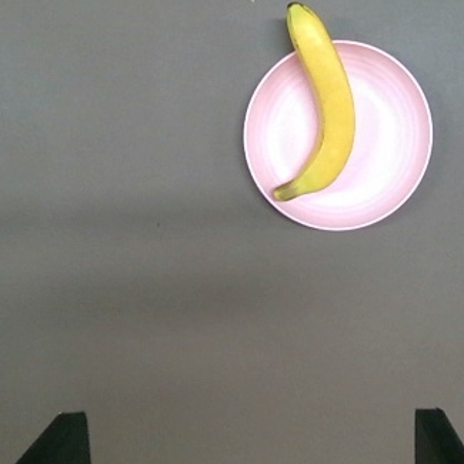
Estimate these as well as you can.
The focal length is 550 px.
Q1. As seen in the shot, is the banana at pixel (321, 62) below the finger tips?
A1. no

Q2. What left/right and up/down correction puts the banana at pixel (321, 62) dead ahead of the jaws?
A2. 4.6 cm right, 16.5 cm up

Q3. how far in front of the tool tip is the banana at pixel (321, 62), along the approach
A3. roughly 38.5 cm

